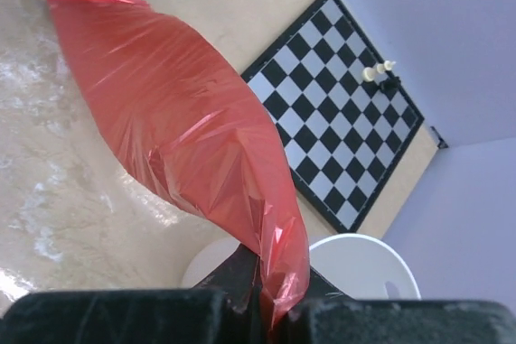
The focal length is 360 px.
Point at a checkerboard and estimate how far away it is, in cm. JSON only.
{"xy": [347, 132], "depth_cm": 61.4}
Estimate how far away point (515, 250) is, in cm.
50.5
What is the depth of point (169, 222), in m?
0.476
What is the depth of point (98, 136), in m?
0.439
